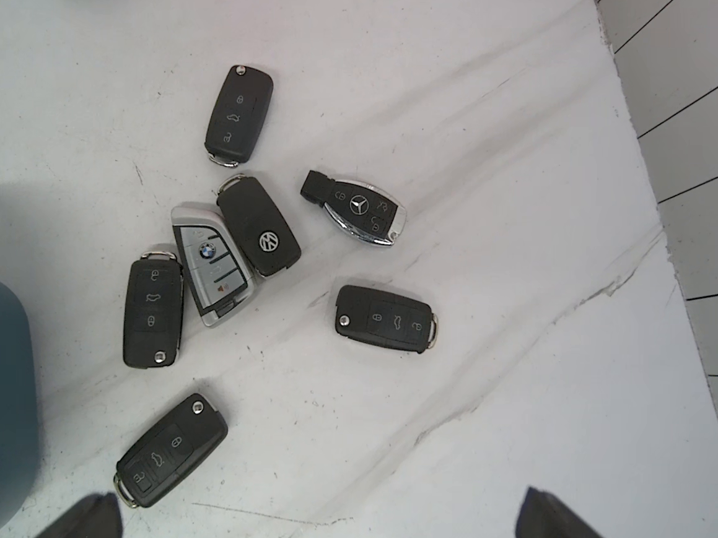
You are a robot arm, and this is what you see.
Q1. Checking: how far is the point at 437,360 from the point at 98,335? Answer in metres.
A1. 0.222 m.

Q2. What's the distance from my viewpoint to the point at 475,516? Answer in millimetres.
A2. 270 mm.

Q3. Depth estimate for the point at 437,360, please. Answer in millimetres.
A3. 288 mm.

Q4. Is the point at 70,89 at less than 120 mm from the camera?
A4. No.

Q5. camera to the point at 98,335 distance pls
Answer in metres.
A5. 0.248 m.

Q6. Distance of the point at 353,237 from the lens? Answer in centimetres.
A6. 29.5 cm.

